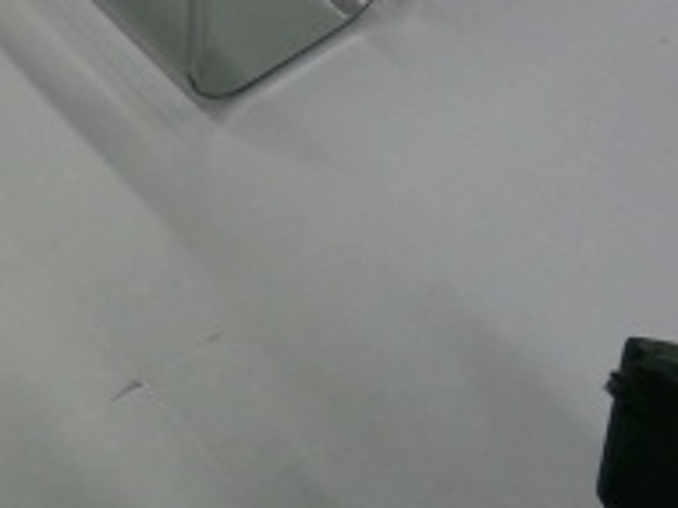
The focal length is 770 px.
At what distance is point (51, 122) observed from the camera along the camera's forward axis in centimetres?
16.4

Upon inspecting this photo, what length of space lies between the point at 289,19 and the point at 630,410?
4.46 inches

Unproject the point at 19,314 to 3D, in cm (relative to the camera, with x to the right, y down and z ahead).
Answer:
(-6.2, 1.1, 14.1)

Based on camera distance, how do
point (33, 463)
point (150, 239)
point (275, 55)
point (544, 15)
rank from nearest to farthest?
1. point (33, 463)
2. point (150, 239)
3. point (275, 55)
4. point (544, 15)

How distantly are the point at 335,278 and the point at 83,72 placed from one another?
0.246 ft

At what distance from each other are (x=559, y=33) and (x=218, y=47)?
8.9 centimetres

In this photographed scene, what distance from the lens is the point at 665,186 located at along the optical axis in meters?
0.19

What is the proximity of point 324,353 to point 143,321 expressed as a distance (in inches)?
1.40

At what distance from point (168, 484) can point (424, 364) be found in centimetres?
5.4

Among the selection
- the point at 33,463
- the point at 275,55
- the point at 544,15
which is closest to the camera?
the point at 33,463

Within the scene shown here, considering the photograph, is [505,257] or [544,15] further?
[544,15]

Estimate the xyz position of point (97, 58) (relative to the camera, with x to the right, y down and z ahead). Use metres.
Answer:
(-0.056, -0.045, 0.175)

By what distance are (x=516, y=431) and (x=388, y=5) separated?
10.7 cm

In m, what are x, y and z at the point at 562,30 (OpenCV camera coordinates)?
(0.052, -0.053, 0.205)

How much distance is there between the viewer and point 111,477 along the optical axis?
5.11 inches

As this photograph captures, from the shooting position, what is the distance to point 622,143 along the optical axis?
19.0 centimetres

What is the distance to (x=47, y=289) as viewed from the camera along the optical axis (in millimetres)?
145

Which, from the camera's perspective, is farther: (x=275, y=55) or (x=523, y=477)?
(x=275, y=55)

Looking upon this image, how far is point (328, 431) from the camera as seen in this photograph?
143mm

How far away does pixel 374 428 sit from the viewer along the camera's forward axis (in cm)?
14.5

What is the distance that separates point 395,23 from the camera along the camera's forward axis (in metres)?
0.20

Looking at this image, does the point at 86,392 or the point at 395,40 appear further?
the point at 395,40

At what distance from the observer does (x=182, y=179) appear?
164 mm
